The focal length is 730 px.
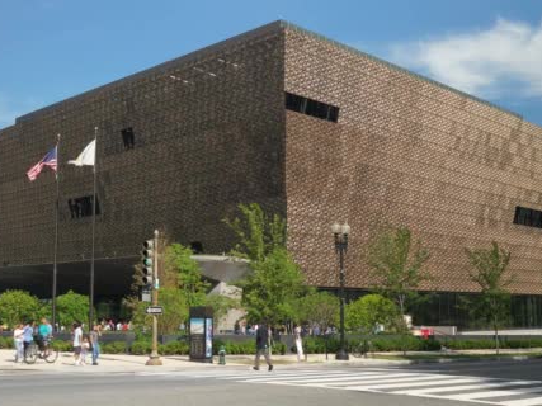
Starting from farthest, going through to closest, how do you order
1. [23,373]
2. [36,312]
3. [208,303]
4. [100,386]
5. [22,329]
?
[36,312]
[208,303]
[22,329]
[23,373]
[100,386]

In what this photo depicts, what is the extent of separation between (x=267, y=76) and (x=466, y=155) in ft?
91.6

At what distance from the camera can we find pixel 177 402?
49.2ft

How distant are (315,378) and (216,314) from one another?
24972mm

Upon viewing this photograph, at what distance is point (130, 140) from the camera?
7163cm

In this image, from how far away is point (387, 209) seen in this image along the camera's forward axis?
221 feet

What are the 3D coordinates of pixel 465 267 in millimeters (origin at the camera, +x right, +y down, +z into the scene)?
(20109, 6642, 76415)

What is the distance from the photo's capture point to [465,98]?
76.0m

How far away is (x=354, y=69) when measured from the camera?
63.7 m

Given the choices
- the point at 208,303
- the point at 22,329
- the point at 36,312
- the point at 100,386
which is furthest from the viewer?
the point at 36,312

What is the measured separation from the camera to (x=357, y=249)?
64.7 meters

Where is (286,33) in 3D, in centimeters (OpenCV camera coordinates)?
(119, -1333, 5751)

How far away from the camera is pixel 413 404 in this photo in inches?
599

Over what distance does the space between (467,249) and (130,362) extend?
50000 mm

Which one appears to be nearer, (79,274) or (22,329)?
(22,329)

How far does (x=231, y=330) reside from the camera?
58052 millimetres

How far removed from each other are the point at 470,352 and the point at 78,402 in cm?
3827

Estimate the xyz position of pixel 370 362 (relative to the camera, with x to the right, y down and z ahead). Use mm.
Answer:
(4845, 7805, 35967)

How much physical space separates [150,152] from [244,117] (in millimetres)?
12326

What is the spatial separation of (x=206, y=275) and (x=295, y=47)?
770 inches

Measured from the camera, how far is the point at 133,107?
230ft

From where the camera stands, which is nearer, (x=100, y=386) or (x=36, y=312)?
(x=100, y=386)
